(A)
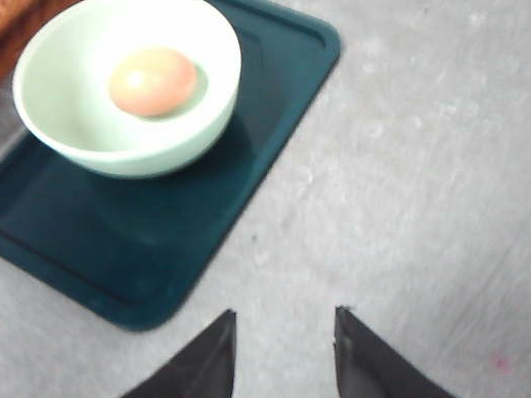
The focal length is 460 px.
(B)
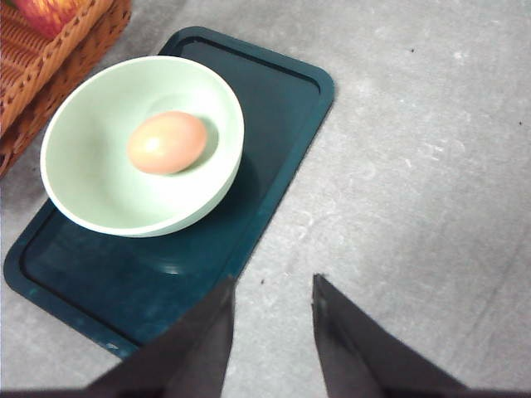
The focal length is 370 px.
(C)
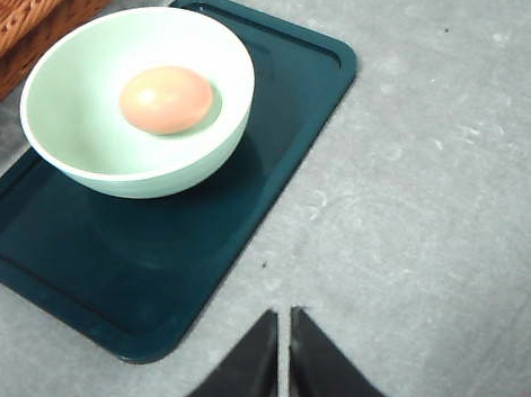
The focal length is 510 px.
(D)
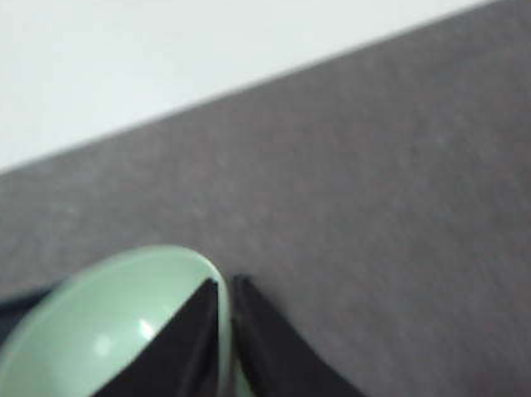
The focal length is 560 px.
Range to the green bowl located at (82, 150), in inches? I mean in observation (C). 12.9 inches
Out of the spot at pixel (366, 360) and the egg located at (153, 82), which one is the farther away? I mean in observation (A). the egg located at (153, 82)
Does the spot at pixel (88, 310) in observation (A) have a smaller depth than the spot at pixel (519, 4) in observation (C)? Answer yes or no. yes
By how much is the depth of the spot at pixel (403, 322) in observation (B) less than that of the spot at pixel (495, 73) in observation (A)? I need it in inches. 3.8 inches
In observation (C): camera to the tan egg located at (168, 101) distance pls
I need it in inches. 12.6 inches
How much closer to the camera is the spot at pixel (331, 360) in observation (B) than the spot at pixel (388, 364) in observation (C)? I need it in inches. 6.9 inches
